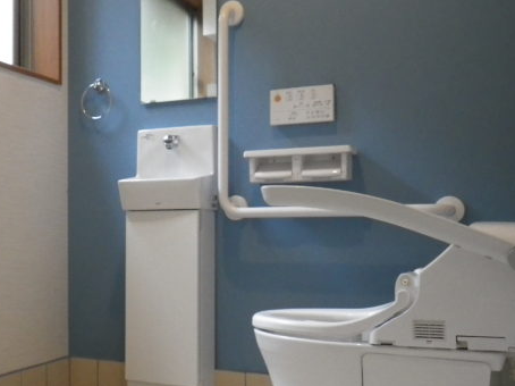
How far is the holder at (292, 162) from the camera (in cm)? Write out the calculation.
Opposite edges: (248, 167), (352, 162)
True span ≈ 34.4 cm
Span in the image = √((352 − 248)² + (167 − 162)²) = 104 px
Focal length ≈ 670 px
Distance = focal length × true span / span in the image = 670 × 34.4 / 104 = 221.6 cm
